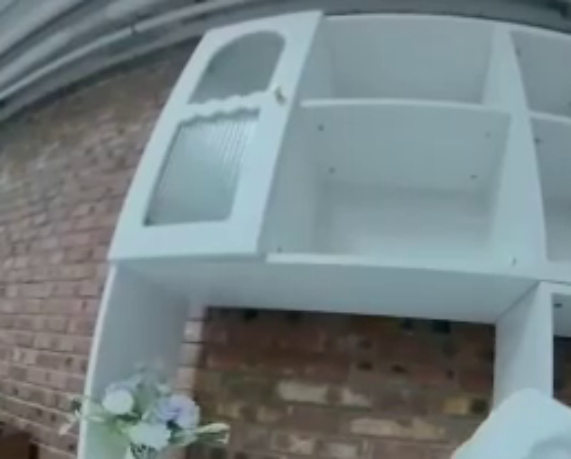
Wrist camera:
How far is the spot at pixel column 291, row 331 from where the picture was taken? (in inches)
About 28.8 inches from the camera.
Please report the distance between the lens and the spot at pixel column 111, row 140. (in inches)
Roughly 53.3 inches from the viewpoint.
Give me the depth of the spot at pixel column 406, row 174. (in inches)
About 28.6 inches.
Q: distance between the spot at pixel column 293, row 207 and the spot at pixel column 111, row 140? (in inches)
Just about 41.6 inches.
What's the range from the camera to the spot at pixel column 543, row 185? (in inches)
About 24.4 inches from the camera.
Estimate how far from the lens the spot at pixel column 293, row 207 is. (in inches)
Approximately 24.6 inches.
